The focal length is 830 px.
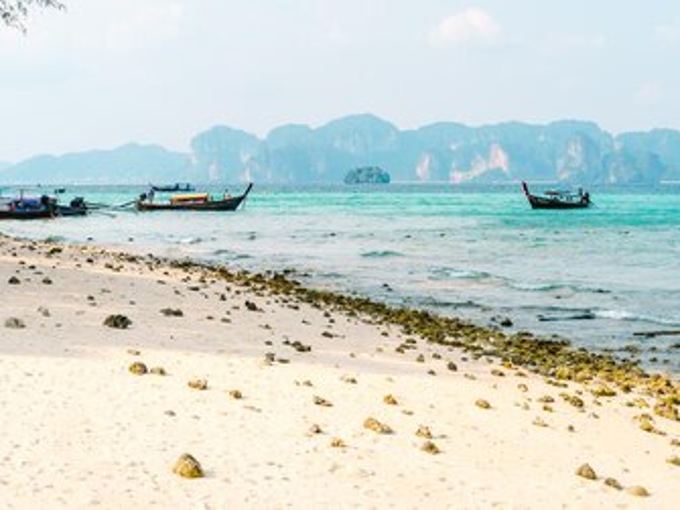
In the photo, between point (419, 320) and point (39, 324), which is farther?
point (419, 320)

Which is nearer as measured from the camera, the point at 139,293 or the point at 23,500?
the point at 23,500

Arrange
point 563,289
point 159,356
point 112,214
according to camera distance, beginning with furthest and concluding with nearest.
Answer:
point 112,214, point 563,289, point 159,356

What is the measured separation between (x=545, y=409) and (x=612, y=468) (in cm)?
188

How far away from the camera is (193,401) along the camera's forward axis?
7524mm

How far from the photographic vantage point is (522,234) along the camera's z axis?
161 ft

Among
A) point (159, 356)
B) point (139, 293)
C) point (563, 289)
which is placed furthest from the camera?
point (563, 289)

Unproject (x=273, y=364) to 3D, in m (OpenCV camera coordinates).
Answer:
(-0.78, 1.27, 9.61)

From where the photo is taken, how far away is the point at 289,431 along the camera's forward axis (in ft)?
22.7

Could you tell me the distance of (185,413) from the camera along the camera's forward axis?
23.4 ft

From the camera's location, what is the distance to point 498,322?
16698mm

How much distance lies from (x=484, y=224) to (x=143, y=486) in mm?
57322

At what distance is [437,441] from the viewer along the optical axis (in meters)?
7.11

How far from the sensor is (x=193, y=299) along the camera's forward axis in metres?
15.0

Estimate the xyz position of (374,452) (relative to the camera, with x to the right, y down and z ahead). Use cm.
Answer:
(27, 156, 663)

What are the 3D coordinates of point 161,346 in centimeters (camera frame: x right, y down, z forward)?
(-216, 110, 997)

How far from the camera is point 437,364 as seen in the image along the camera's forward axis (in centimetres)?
1096

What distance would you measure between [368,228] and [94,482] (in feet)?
162

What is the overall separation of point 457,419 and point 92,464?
3642mm

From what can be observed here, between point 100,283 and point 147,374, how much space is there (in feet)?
26.8

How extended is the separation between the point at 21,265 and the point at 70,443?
1270cm

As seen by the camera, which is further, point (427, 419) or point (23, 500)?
point (427, 419)

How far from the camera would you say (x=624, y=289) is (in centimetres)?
2332
